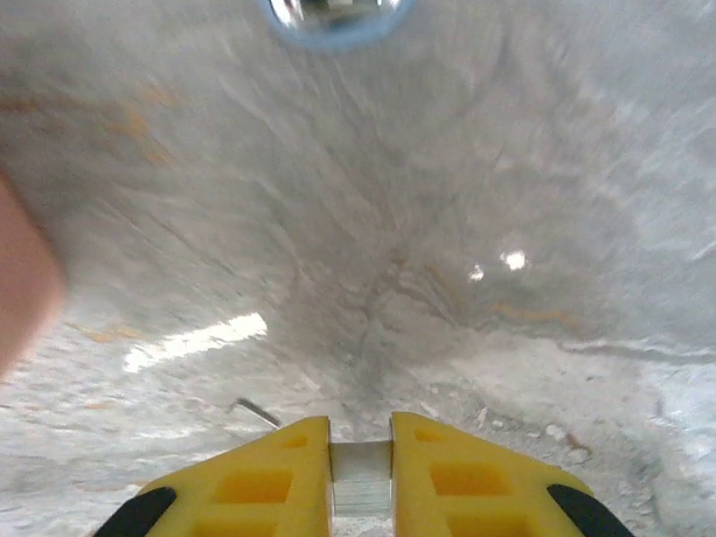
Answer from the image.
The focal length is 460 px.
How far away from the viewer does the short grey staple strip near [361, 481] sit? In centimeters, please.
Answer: 9.4
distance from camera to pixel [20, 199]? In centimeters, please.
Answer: 9.3
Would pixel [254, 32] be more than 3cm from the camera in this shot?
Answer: Yes
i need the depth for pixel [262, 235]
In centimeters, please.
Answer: 9.7
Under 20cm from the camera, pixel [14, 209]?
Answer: Yes
